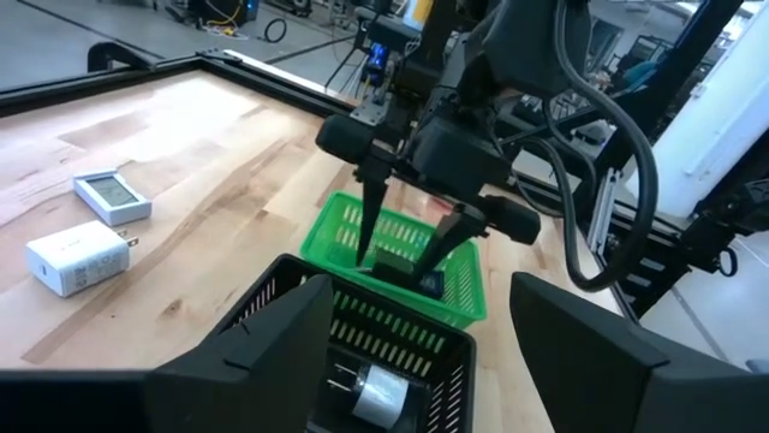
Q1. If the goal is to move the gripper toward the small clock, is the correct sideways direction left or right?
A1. left

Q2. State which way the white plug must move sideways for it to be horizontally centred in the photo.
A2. right

